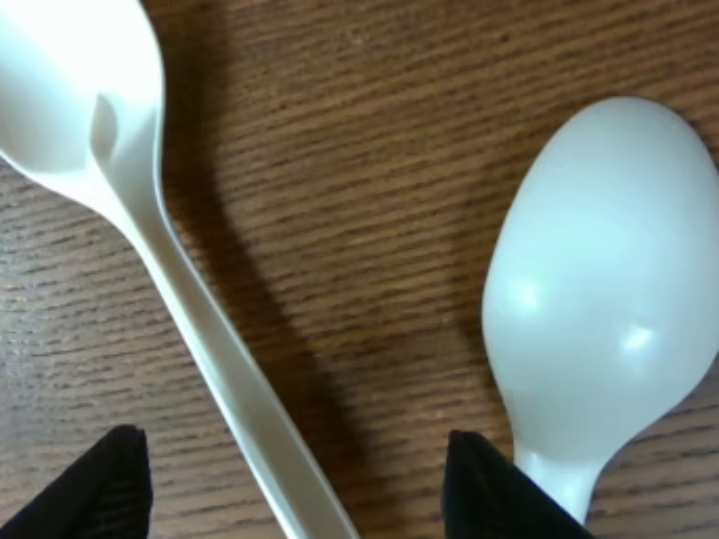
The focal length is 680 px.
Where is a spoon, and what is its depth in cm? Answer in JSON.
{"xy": [611, 269], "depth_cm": 9.6}
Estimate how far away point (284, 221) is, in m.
0.12
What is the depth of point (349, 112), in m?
0.11
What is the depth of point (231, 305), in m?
0.12
